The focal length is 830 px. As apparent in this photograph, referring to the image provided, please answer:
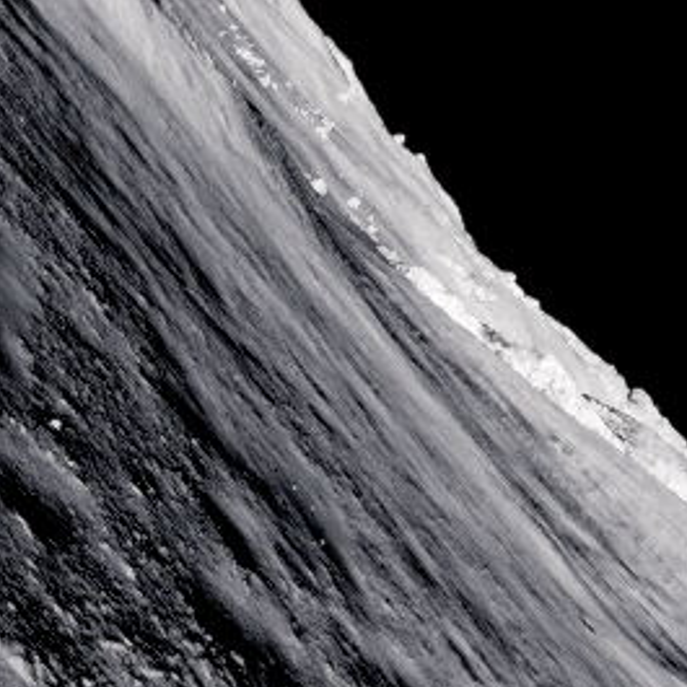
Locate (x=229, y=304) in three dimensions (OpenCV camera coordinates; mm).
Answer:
(-1369, -457, 10163)

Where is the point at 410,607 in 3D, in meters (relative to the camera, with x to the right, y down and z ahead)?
(0.68, 2.64, 8.14)

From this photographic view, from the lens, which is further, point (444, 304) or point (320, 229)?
point (444, 304)

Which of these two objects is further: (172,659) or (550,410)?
(550,410)

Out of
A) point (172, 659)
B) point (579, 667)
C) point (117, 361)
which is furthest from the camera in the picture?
point (579, 667)

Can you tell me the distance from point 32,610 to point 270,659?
194cm

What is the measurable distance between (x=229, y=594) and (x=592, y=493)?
27177mm

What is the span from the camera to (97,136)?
10.2m

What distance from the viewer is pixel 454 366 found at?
2749 cm

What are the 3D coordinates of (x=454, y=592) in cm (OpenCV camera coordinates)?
(139, 307, 1006)

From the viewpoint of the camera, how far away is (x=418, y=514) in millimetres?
11304

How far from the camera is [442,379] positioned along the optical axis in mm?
23882

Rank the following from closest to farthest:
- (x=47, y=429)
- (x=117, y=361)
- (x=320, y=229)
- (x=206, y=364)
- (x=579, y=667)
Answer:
(x=47, y=429) < (x=117, y=361) < (x=206, y=364) < (x=579, y=667) < (x=320, y=229)

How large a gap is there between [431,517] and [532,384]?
2670 cm

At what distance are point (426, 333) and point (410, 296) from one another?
13.3ft

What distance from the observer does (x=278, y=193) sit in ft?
67.0

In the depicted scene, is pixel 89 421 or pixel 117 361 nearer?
pixel 89 421

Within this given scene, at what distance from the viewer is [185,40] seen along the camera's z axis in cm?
2100

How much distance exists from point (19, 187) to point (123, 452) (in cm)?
251

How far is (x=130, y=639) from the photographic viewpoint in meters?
3.58

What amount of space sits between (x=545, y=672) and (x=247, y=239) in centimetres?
823

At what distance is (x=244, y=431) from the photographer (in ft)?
23.9

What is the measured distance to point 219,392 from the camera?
736cm
